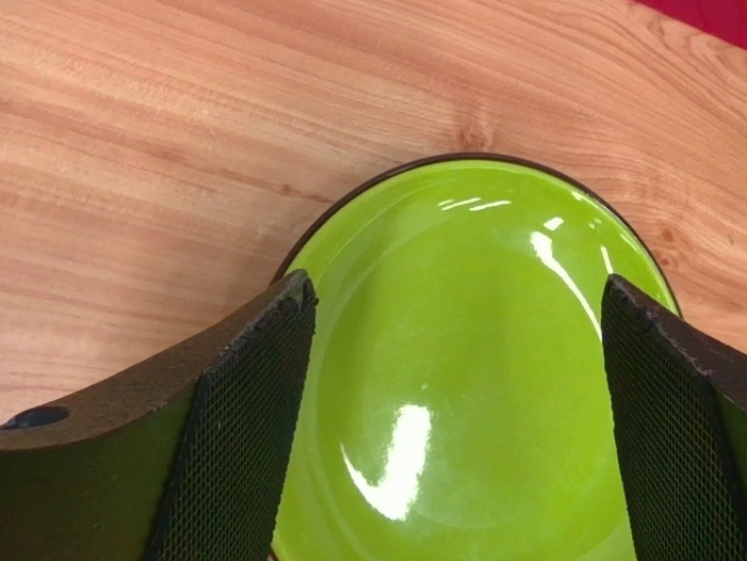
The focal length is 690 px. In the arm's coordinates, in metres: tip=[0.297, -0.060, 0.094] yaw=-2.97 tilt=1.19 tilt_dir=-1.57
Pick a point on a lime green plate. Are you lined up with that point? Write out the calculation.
Lime green plate: pixel (452, 485)
Spot straight below the gripper: (371, 320)
Error right in the picture: about 0.028 m
Error up in the picture: about -0.049 m
Picture right, in the arm's axes = (cos(yaw), sin(yaw)) = (cos(-2.97), sin(-2.97)) = (-0.985, -0.171)
Picture up, in the arm's axes = (-sin(yaw), cos(yaw)) = (0.171, -0.985)
Move = error right * picture right + error up * picture up = 0.028 * (-0.985, -0.171) + (-0.049) * (0.171, -0.985) = (-0.036, 0.043) m
New position = tip + move = (0.297, -0.060) + (-0.036, 0.043) = (0.261, -0.017) m
Distance to move = sqrt((-0.036)^2 + 0.043^2) = 0.056 m
Lined up (within 0.02 m)? 0.056 >= 0.02, so no
